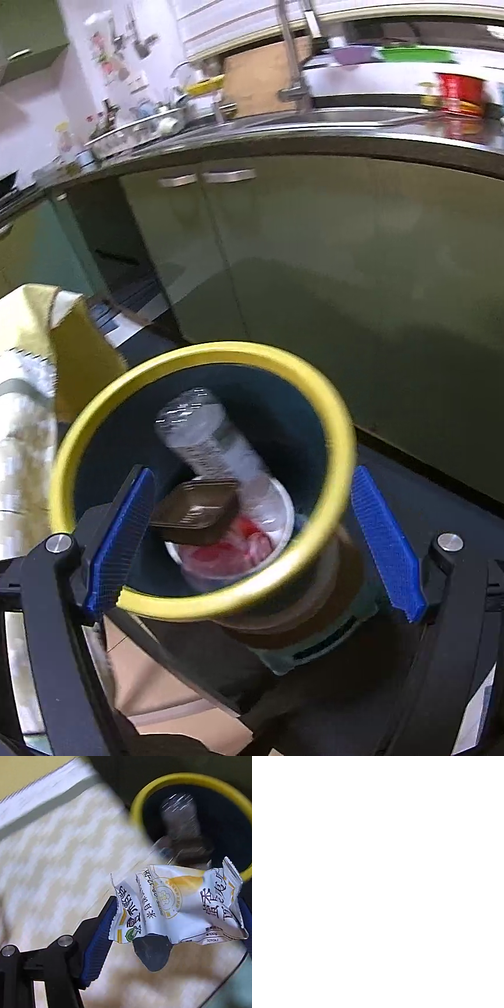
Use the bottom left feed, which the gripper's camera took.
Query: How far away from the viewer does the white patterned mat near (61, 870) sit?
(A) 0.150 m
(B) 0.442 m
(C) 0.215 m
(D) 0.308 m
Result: C
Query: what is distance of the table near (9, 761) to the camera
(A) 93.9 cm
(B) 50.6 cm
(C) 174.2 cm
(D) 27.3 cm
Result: D
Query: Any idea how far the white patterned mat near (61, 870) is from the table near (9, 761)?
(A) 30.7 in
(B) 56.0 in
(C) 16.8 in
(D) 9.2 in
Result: D
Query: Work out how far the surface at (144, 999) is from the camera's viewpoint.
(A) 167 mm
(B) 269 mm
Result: A
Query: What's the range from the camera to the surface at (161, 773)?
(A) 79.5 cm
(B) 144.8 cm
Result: A
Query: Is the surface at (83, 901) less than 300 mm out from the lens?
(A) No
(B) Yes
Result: B
